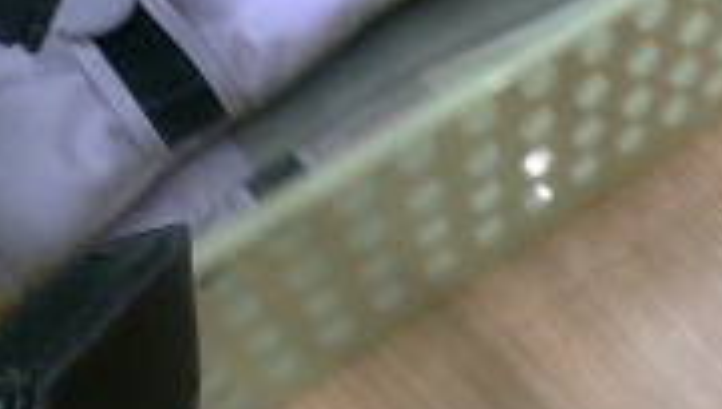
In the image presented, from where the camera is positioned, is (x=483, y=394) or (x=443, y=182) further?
(x=483, y=394)

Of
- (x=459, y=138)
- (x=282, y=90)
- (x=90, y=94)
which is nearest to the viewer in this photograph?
(x=459, y=138)

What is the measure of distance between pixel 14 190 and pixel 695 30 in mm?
156

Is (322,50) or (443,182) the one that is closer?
(443,182)

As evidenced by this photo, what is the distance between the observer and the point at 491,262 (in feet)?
0.740

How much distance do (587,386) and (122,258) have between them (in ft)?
0.515

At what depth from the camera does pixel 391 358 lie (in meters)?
0.222

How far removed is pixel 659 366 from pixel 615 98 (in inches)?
2.64

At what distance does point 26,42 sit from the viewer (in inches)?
5.95

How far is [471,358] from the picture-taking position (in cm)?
21.8

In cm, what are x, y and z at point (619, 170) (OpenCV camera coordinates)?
(6.9, -0.9, 22.9)

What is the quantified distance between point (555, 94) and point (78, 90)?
0.356ft

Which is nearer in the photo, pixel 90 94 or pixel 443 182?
pixel 443 182

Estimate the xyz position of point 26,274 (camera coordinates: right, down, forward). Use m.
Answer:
(-0.075, 0.016, 0.203)

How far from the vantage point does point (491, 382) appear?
214mm

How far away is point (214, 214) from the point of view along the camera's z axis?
0.753ft

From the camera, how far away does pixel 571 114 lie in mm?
192

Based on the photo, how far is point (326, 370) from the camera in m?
0.217

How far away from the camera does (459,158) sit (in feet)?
0.590

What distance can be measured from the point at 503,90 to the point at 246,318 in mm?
69

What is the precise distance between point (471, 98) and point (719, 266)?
100mm

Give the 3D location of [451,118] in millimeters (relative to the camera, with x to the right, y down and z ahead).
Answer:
(17, -16, 161)

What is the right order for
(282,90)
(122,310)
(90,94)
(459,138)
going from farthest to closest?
(282,90) > (90,94) > (459,138) > (122,310)
